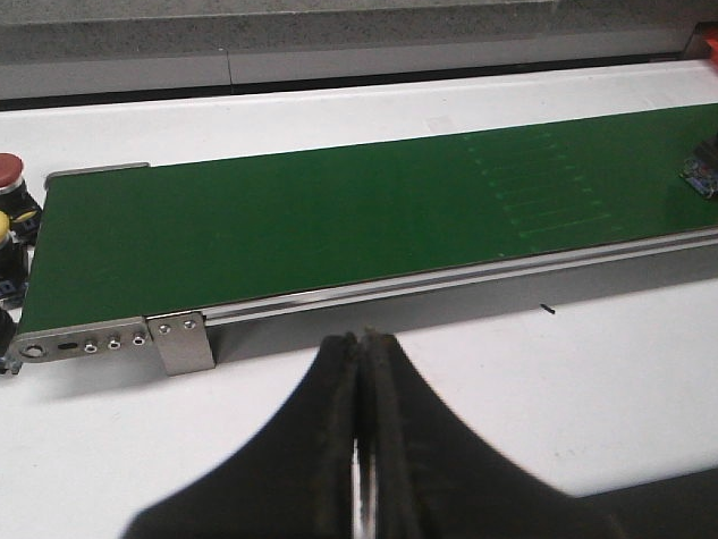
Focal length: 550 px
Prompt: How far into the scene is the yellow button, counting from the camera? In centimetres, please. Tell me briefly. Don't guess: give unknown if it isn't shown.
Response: Around 39.5 centimetres.

